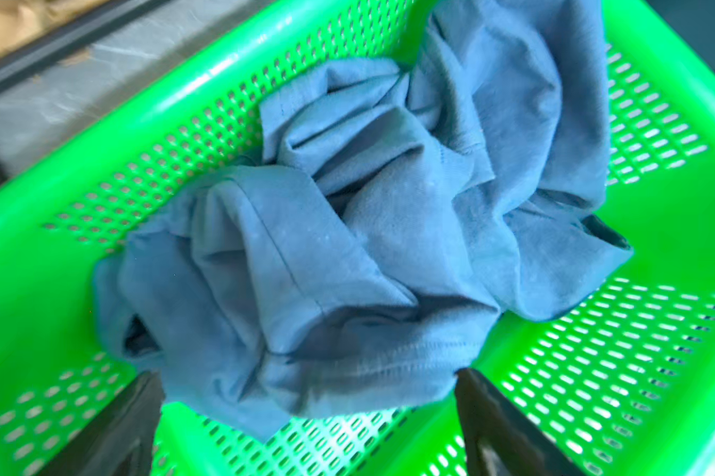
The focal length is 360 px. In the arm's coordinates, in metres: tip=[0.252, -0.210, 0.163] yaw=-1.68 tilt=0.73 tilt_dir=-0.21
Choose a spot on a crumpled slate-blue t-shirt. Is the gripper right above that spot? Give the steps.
Crumpled slate-blue t-shirt: pixel (393, 232)
Spot straight below the gripper: (298, 343)
Offset right in the picture ≈ 0.040 m
Offset up in the picture ≈ 0.046 m
Picture right, in the arm's axes = (cos(yaw), sin(yaw)) = (cos(-1.68), sin(-1.68)) = (-0.109, -0.994)
Picture up, in the arm's axes = (-sin(yaw), cos(yaw)) = (0.994, -0.109)
Move = offset right × picture right + offset up × picture up = 0.040 × (-0.109, -0.994) + 0.046 × (0.994, -0.109) = (0.041, -0.045) m
New position = tip + move = (0.252, -0.210) + (0.041, -0.045) = (0.293, -0.255) m
Length of the move = √(0.041² + (-0.045)²) = 0.061 m
Lined up (within 0.02 m)? 0.061 ≥ 0.02, so no
